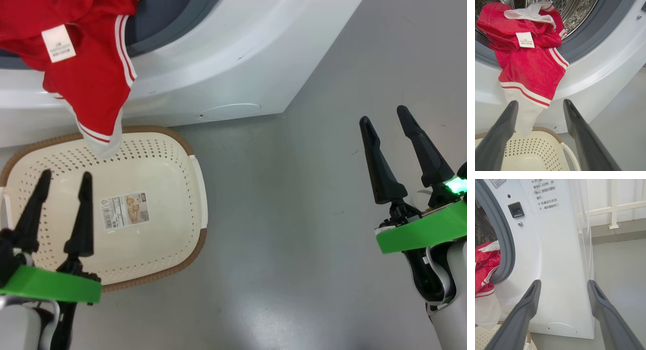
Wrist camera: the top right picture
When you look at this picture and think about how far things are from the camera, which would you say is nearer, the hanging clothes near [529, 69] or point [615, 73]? hanging clothes near [529, 69]
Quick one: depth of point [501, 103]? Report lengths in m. 0.221
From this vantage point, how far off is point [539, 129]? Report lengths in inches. 11.8
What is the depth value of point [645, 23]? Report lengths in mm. 237
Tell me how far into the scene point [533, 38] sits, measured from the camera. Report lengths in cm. 19.4
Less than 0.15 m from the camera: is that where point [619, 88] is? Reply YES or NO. NO
